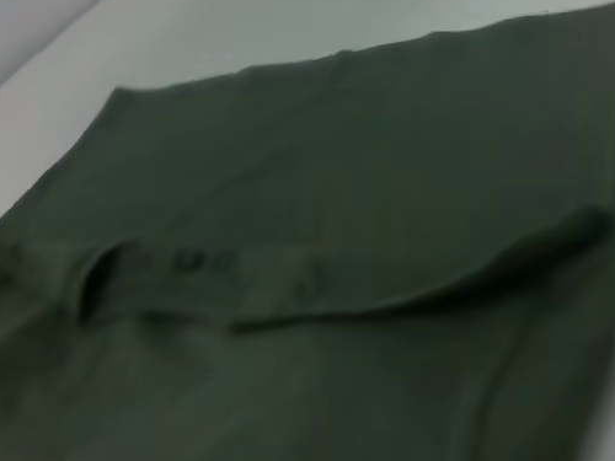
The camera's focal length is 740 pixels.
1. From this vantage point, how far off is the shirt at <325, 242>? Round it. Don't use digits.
Forty-five centimetres
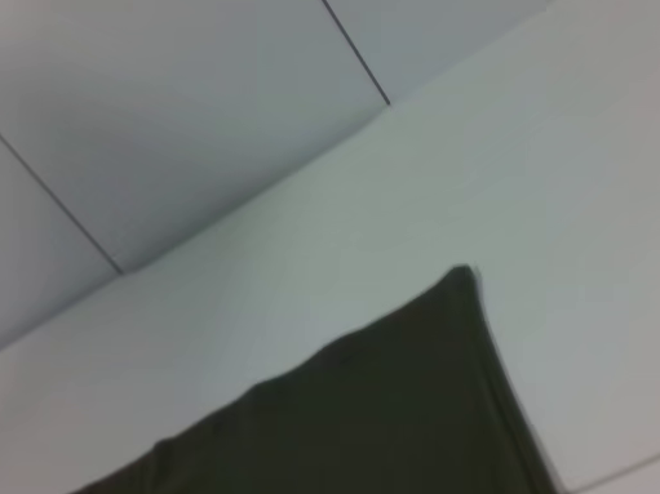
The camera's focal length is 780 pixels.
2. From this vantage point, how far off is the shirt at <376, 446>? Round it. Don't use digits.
Forty-two centimetres
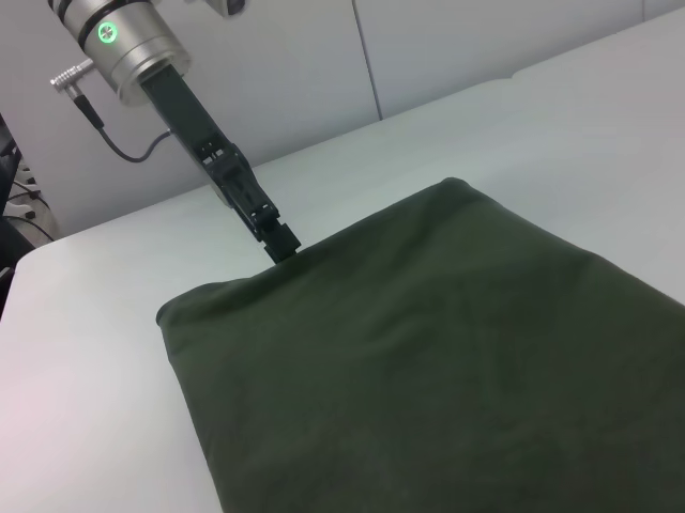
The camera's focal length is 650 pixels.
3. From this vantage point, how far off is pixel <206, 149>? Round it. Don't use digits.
Forty-two centimetres
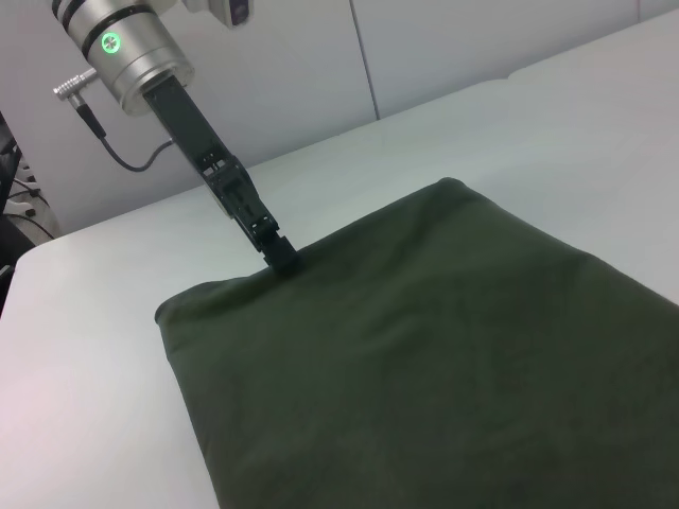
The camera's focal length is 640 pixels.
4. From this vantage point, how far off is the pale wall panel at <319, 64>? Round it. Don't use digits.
Seventy-six centimetres
